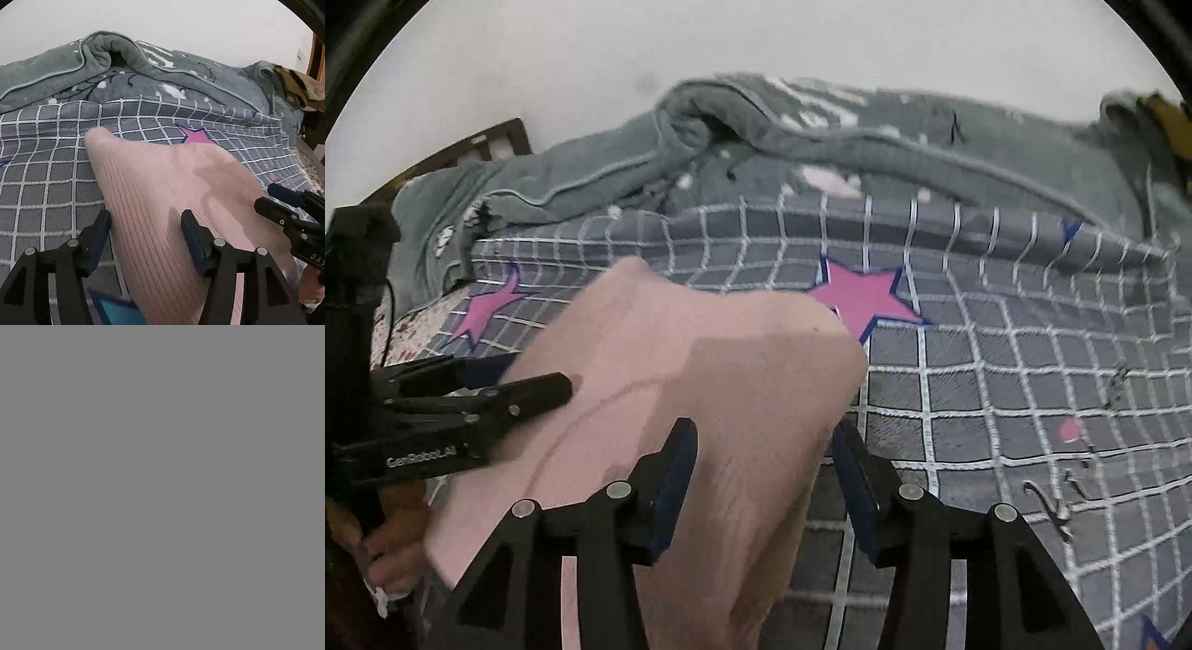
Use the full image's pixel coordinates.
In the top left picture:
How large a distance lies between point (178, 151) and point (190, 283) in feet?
0.563

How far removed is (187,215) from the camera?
10.9cm

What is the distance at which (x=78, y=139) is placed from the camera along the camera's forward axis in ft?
0.821

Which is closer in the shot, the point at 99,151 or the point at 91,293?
the point at 91,293

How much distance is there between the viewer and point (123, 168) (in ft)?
0.509

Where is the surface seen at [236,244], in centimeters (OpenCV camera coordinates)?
(7.3, 7.6, 12.0)

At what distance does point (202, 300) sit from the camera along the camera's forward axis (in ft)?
0.227

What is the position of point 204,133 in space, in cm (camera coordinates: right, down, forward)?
(10.2, -7.0, 35.8)

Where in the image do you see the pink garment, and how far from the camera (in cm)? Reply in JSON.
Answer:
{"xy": [173, 190], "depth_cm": 15.2}

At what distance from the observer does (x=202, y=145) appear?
242mm

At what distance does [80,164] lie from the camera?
0.208 m

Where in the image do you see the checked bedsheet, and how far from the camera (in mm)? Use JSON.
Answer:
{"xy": [23, 190], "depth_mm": 145}

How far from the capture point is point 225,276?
0.050 metres

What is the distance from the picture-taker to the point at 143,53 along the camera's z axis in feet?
0.970

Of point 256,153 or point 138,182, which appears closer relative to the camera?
point 138,182

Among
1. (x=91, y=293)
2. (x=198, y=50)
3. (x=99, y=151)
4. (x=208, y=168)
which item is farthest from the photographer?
(x=198, y=50)

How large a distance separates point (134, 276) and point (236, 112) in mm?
431

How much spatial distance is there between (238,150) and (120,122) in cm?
27.7

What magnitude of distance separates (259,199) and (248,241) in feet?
0.152
